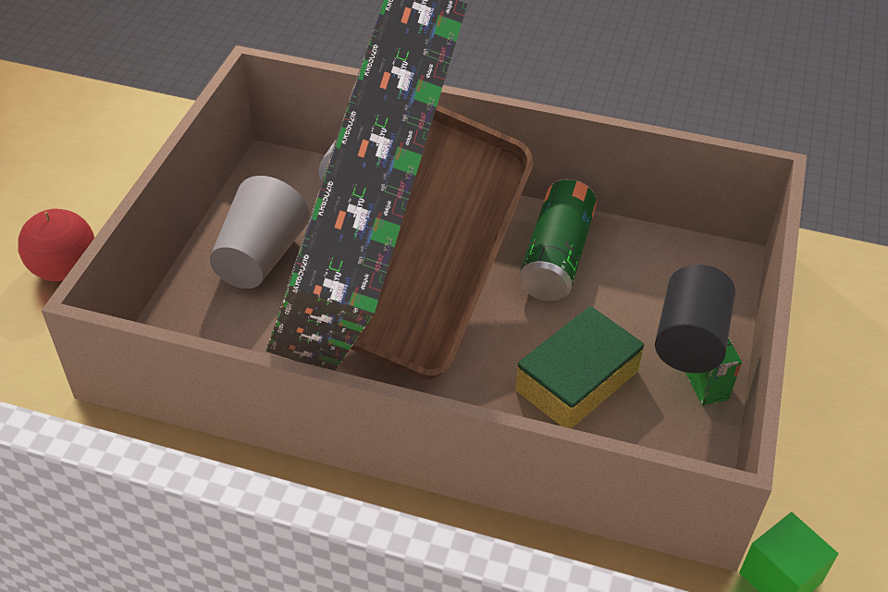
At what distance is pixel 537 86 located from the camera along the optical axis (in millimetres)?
2624

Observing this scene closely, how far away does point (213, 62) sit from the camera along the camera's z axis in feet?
8.747

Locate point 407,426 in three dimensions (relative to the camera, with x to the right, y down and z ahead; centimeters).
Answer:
(-2.9, 10.5, 88.0)

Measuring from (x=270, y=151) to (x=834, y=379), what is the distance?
0.647 m

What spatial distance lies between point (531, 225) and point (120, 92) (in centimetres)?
52.8

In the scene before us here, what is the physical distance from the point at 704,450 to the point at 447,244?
0.994ft

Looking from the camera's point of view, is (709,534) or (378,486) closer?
(709,534)

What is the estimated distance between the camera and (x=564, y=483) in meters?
0.873

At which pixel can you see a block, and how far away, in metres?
(788, 558), 0.849 metres

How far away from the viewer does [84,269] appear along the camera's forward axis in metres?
0.944

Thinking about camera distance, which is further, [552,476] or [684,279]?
[684,279]

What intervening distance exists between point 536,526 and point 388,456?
0.138 m

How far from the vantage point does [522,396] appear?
39.65 inches

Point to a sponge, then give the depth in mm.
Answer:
[578, 367], 979 mm

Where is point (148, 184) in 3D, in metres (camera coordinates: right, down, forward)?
(-0.276, -0.104, 1.023)

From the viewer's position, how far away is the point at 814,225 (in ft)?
7.586

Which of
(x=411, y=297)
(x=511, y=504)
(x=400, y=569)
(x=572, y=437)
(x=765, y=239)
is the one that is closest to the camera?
(x=400, y=569)

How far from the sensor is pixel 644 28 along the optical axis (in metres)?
2.800

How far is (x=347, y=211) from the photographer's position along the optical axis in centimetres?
78.3
